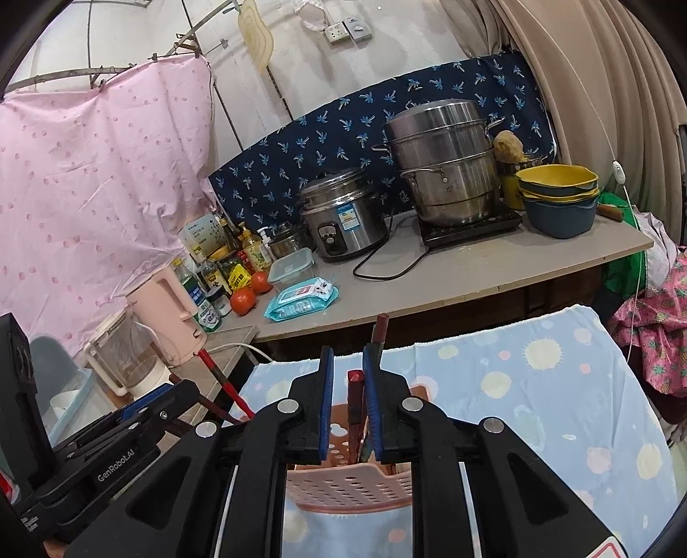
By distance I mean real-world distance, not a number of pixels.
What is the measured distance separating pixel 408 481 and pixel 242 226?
0.99 m

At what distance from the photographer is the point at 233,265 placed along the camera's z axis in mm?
952

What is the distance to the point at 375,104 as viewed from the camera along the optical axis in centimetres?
79.2

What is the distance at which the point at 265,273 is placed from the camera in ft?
2.87

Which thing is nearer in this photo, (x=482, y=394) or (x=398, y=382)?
(x=398, y=382)

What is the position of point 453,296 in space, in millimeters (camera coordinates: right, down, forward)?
(210, 16, 487)

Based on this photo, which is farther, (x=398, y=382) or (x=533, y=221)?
(x=533, y=221)

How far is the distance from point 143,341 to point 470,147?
95.9cm

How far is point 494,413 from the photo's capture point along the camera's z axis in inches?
10.83

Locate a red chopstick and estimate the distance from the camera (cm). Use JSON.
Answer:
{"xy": [354, 408], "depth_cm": 12.5}

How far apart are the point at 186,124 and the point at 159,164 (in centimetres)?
24.1

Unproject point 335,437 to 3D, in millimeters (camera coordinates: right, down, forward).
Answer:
(-10, 153, 244)

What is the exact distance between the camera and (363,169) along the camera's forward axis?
776 millimetres

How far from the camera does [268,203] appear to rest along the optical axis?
1.11 meters

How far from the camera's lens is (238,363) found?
58.4cm

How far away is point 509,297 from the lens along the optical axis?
0.57m

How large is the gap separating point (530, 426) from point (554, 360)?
0.385 feet

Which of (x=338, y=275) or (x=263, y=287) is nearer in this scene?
(x=338, y=275)
